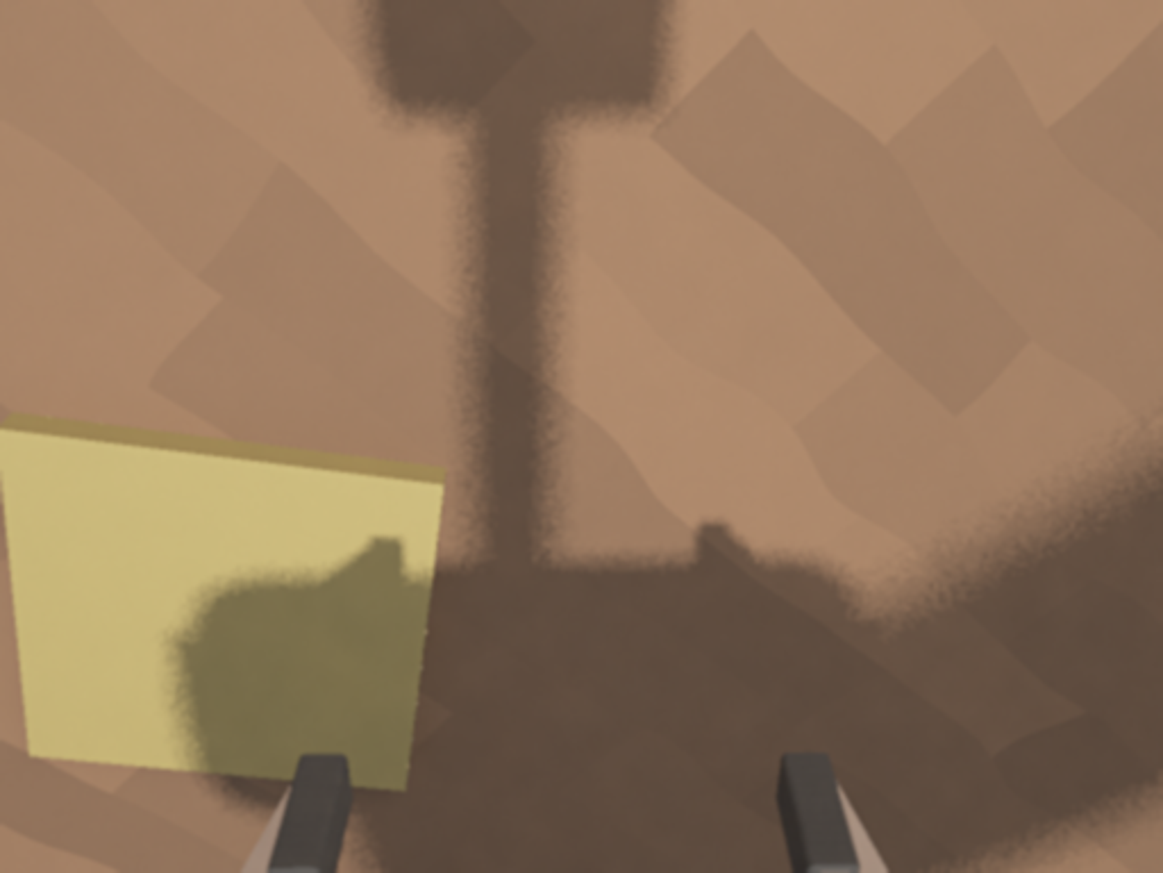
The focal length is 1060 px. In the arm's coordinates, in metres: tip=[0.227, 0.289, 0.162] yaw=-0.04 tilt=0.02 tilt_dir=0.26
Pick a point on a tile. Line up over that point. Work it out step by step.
Tile: pixel (216, 599)
Where the gripper would land: (556, 463)
Offset right in the picture ≈ -0.072 m
Offset up in the picture ≈ -0.028 m
Picture right, in the arm's axes = (cos(yaw), sin(yaw)) = (cos(-0.04), sin(-0.04)) = (0.999, -0.040)
Picture up, in the arm's axes = (-sin(yaw), cos(yaw)) = (0.040, 0.999)
Move = offset right × picture right + offset up × picture up = -0.072 × (0.999, -0.040) + (-0.028) × (0.040, 0.999) = (-0.073, -0.025) m
Target = tip + move = (0.227, 0.289) + (-0.073, -0.025) = (0.154, 0.264) m
Length of the move = √((-0.073)² + (-0.025)²) = 0.077 m
Lined up before moving (within 0.02 m)? 0.077 ≥ 0.02, so no
